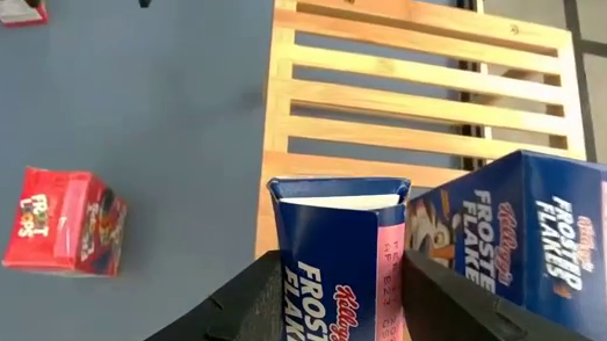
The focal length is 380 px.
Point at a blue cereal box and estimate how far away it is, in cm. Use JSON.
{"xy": [517, 224], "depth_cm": 13.8}
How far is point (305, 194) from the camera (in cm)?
10.2
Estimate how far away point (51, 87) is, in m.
0.388
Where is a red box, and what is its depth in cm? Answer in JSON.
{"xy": [70, 215], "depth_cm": 25.8}
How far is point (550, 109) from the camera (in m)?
0.307
